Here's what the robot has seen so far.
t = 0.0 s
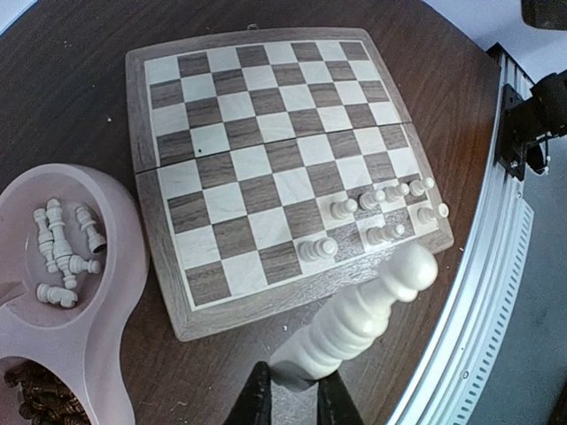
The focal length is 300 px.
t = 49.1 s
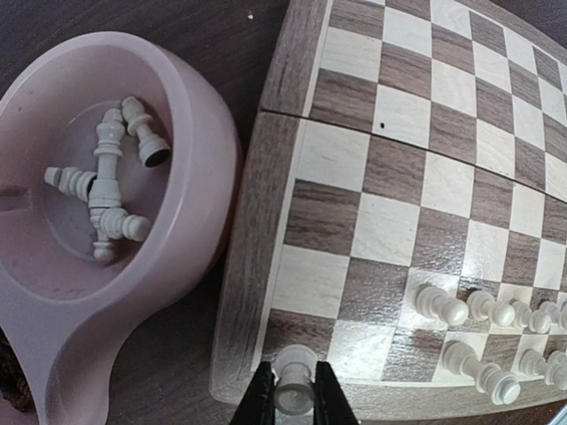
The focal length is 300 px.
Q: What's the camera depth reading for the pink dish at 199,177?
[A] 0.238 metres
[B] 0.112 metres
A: [B] 0.112 metres
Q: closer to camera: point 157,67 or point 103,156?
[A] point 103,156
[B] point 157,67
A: [B] point 157,67
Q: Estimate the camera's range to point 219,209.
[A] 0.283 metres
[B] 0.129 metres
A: [B] 0.129 metres
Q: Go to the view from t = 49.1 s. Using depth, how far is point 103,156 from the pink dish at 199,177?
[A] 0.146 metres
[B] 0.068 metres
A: [B] 0.068 metres
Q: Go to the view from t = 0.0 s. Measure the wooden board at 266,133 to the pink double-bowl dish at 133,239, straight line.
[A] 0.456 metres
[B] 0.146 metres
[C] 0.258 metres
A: [B] 0.146 metres
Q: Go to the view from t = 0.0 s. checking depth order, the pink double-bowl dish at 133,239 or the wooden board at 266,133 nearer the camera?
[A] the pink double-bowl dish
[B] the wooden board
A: [A] the pink double-bowl dish
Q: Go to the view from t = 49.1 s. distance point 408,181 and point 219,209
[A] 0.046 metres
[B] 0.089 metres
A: [B] 0.089 metres
